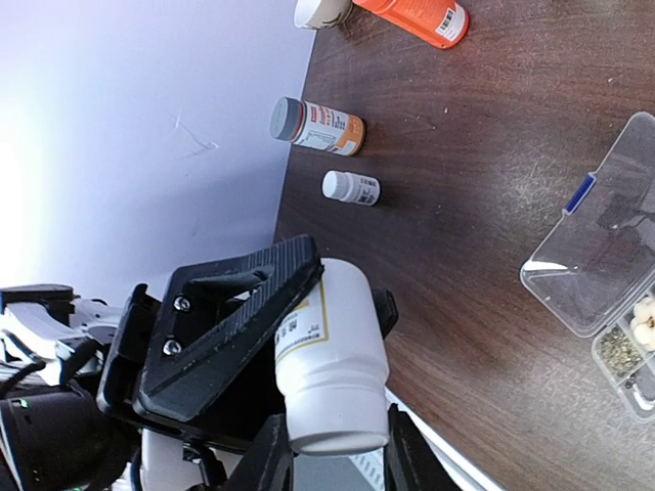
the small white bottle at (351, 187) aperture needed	3.3 centimeters.
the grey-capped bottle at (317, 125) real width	5.1 centimeters.
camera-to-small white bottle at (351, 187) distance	36.7 centimeters.
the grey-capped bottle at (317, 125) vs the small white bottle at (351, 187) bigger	The grey-capped bottle.
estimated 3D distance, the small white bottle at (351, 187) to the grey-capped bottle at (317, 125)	8.5 centimeters.
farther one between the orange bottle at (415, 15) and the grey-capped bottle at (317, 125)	The grey-capped bottle.
